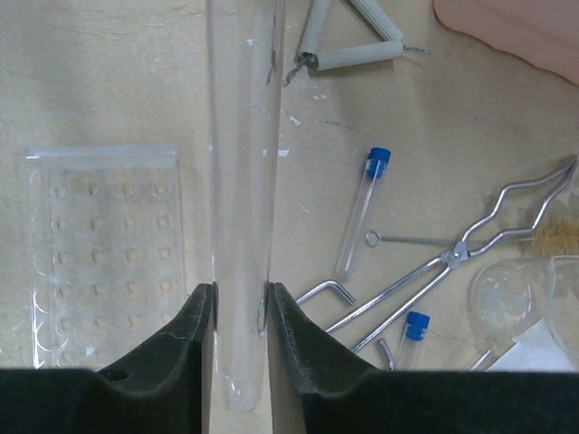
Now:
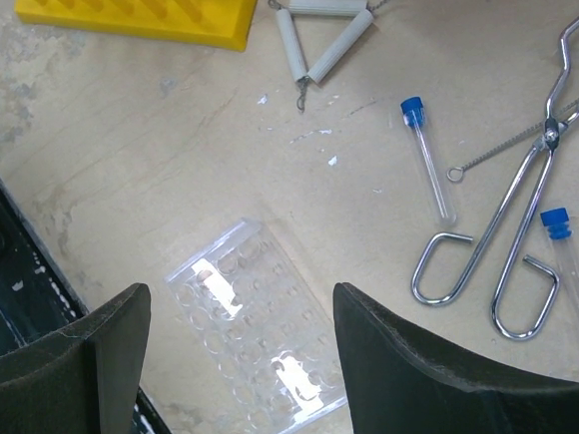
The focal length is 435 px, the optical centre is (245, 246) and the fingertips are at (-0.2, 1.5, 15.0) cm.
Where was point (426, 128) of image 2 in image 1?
[377, 184]
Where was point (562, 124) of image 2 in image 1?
[467, 252]
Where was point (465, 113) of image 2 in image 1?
[409, 193]
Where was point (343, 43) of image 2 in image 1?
[364, 55]
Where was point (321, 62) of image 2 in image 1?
[333, 55]
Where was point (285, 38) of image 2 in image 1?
[317, 3]
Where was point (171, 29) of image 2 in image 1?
out of view
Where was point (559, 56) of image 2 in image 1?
[490, 200]
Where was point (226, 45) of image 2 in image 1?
out of view
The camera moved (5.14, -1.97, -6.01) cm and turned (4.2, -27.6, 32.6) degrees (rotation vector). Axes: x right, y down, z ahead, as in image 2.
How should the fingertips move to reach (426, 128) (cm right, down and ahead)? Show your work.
In image 1: (377, 184)
Lens distortion: small
Corrected for the turn = (377, 184) rotated by (-4.2, 27.6, -32.6) degrees = (581, 55)
Shift in x = 581 - 426 = 155 px
Pixels from centre = 581 - 245 = 336 px
Depth = (focal length × move right - pixels from centre × move ahead) / shift = (435 × 5.14 - 336 × (-6.01)) / 155 = (2235.9 - (-2019.36)) / 155 = 4255.26 / 155 = 27.5 cm
Right of the camera = (x - centre x) × depth / focal length = (426 - 245) × 27.5 / 435 = 11.4 cm
Down from the camera = (y - centre y) × depth / focal length = (128 - 246) × 27.5 / 435 = -7.5 cm
Offset = (right, down, depth) - fingertips = (11.4, -7.5, 27.5) - (-0.2, 1.5, 15.0) = (11.6, -9.0, 12.5) cm
Is that point where the fingertips would close? no
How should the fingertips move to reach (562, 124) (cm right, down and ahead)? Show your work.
In image 1: (467, 252)
Lens distortion: small
Corrected for the turn = (467, 252) rotated by (-4.2, 27.6, -32.6) degrees = (790, 35)
Shift in x = 790 - 562 = 228 px
Pixels from centre = 790 - 245 = 545 px
Depth = (focal length × move right - pixels from centre × move ahead) / shift = (435 × 5.14 - 545 × (-6.01)) / 228 = (2235.9 - (-3275.45)) / 228 = 5511.35 / 228 = 24.2 cm
Right of the camera ≈ 17.9 cm
Down from the camera ≈ -6.9 cm
Offset = (right, down, depth) - fingertips = (17.9, -6.9, 24.2) - (-0.2, 1.5, 15.0) = (18.1, -8.4, 9.2) cm
Is that point where the fingertips would close? no
